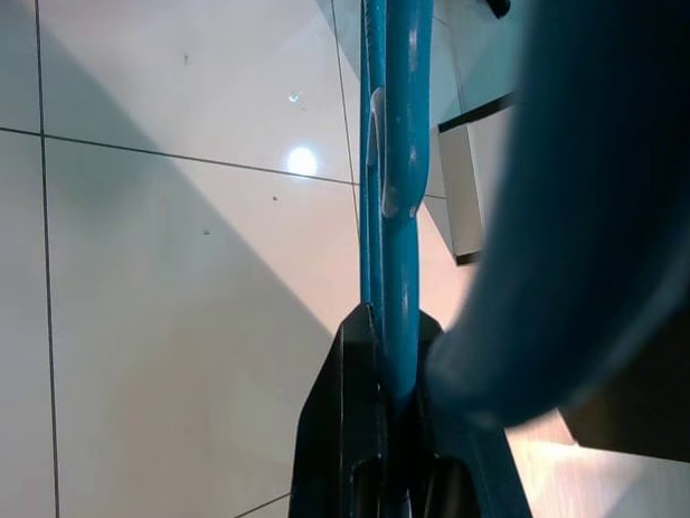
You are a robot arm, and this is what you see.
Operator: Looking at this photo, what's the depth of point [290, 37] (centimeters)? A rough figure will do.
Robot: 92
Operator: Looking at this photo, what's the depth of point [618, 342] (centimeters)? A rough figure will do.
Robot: 7
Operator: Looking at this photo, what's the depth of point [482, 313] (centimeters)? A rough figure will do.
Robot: 7
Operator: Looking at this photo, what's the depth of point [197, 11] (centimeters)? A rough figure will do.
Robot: 81
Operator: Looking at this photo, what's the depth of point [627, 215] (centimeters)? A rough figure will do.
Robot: 6
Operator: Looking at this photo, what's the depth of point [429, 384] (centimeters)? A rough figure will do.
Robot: 7
